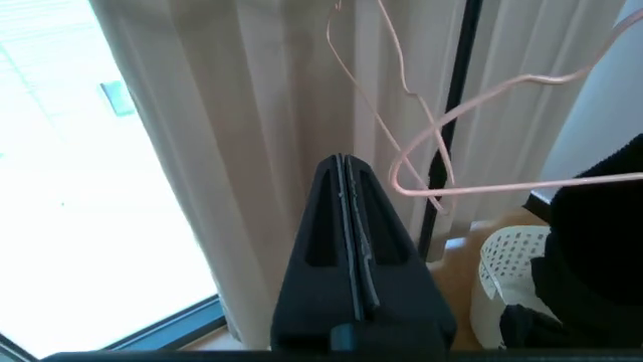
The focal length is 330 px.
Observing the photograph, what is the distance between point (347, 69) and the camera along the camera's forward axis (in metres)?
0.630

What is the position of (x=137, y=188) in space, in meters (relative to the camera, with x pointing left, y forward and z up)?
(0.440, 0.794, -0.019)

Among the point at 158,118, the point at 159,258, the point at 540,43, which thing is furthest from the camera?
the point at 159,258

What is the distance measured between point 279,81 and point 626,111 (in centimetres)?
119.0

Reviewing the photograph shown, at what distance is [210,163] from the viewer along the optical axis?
0.624 metres

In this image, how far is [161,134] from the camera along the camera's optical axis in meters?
0.519

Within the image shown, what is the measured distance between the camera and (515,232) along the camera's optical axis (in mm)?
1025

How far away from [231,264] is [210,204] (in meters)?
0.205

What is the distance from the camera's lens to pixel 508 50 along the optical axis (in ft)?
2.413

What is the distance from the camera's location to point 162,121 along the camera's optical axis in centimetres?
51.1

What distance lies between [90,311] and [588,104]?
64.21 inches

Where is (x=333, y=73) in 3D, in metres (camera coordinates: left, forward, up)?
(-0.031, 0.623, 0.205)

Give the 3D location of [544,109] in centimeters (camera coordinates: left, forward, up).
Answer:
(-63.7, 89.8, 20.1)

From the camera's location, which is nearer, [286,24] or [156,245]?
[286,24]

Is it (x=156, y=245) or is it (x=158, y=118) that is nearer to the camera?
(x=158, y=118)

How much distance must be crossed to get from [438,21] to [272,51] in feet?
1.109

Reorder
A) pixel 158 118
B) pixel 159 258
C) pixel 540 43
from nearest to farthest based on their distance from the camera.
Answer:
pixel 158 118 < pixel 540 43 < pixel 159 258

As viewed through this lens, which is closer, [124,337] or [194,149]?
[194,149]

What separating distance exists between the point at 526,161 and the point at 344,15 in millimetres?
796

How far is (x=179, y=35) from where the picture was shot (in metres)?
0.477

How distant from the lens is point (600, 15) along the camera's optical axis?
2.513 ft

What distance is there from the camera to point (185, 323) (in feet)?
3.732

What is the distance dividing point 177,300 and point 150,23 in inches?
37.19
